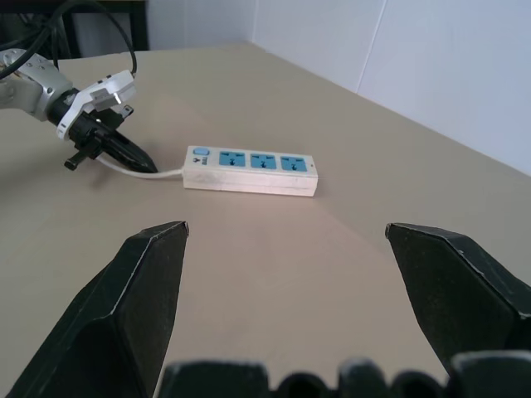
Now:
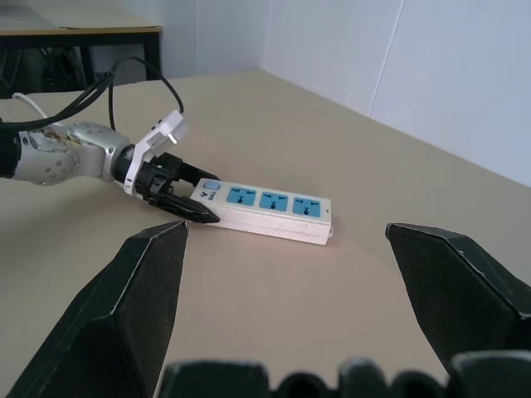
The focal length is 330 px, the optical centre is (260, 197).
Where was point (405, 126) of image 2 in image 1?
[392, 100]
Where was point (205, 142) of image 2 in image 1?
[189, 108]
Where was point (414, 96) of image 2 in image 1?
[402, 69]
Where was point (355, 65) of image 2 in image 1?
[345, 36]
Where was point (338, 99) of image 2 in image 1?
[327, 72]
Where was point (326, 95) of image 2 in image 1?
[314, 67]
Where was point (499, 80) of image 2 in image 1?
[486, 54]
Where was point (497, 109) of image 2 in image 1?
[482, 84]
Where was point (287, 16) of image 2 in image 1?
out of view
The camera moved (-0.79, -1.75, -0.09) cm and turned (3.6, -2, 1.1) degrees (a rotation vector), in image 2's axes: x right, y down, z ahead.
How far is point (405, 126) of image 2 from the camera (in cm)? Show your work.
Match in image 1: (392, 100)
Lens distortion: small
With the camera's turn undone = (392, 100) rotated by (-3.6, 2, -1.1) degrees = (402, 118)
Shift in y = 118 - 126 = -8 px, too small to triangulate
Estimated depth: about 74.4 cm
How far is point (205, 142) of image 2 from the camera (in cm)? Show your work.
Match in image 1: (189, 108)
Lens distortion: small
With the camera's turn undone = (189, 108) rotated by (-3.6, 2, -1.1) degrees = (200, 132)
Shift in y = 132 - 142 = -10 px
Pixels from centre = 132 - 197 = -65 px
Depth = (focal length * move down - pixels from centre * move ahead) / shift = (330 * (-1.75) - (-65) * (-0.09)) / (-10) = (-577.5 - 5.85) / (-10) = -583.35 / (-10) = 58.3 cm
